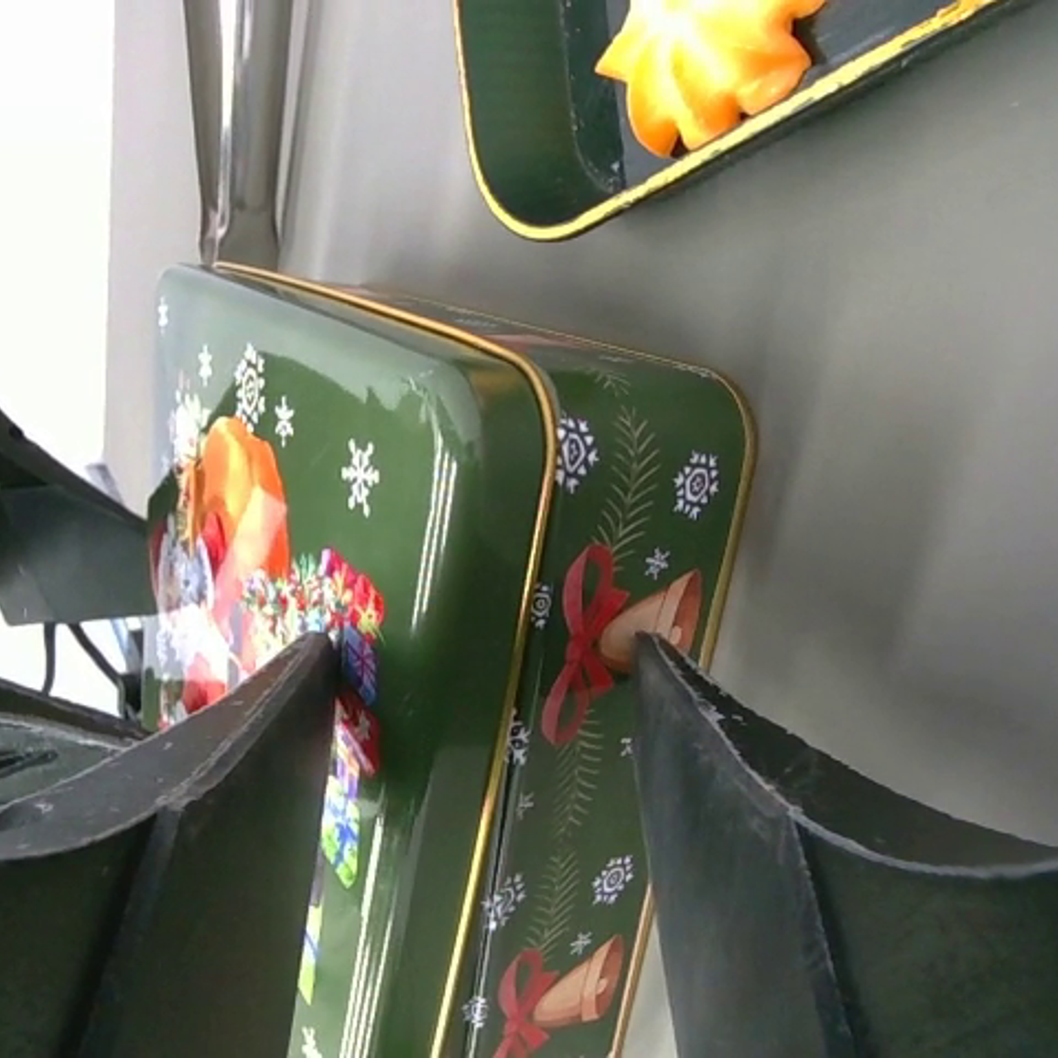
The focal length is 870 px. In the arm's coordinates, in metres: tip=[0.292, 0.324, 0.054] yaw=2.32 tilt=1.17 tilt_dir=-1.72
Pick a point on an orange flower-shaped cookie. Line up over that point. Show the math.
Orange flower-shaped cookie: at (699, 65)
Spot straight below the gripper: (485, 653)
Error right in the picture ~ 0.023 m
Error up in the picture ~ 0.096 m
Picture right, in the arm's axes = (cos(yaw), sin(yaw)) = (cos(2.32), sin(2.32)) = (-0.681, 0.732)
Picture up, in the arm's axes = (-sin(yaw), cos(yaw)) = (-0.732, -0.681)
Move = error right * picture right + error up * picture up = 0.023 * (-0.681, 0.732) + 0.096 * (-0.732, -0.681) = (-0.086, -0.049) m
New position = tip + move = (0.292, 0.324) + (-0.086, -0.049) = (0.206, 0.275) m
Length of the move = sqrt((-0.086)**2 + (-0.049)**2) = 0.099 m
Lined up before moving (within 0.02 m)? 0.099 >= 0.02, so no
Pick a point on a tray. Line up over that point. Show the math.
Tray: at (558, 159)
Spot straight below the gripper: (485, 653)
Error right in the picture ~ -0.019 m (measured parallel to the ground, though from here the point appears right of the landing spot)
Error up in the picture ~ 0.094 m
Picture right, in the arm's axes = (cos(yaw), sin(yaw)) = (cos(2.32), sin(2.32)) = (-0.681, 0.732)
Picture up, in the arm's axes = (-sin(yaw), cos(yaw)) = (-0.732, -0.681)
Move = error right * picture right + error up * picture up = -0.019 * (-0.681, 0.732) + 0.094 * (-0.732, -0.681) = (-0.056, -0.078) m
New position = tip + move = (0.292, 0.324) + (-0.056, -0.078) = (0.236, 0.246) m
Length of the move = sqrt((-0.056)**2 + (-0.078)**2) = 0.096 m
Lined up before moving (within 0.02 m)? 0.096 >= 0.02, so no
